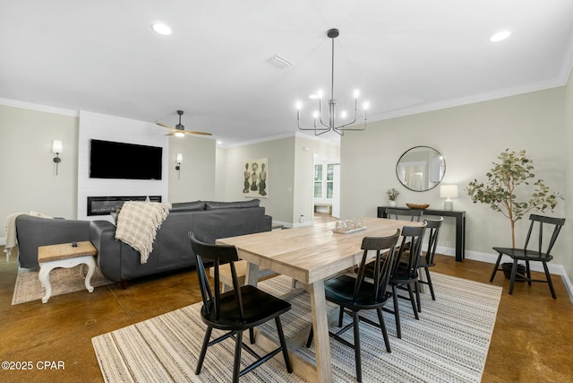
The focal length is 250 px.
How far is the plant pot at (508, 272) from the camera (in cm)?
314.6
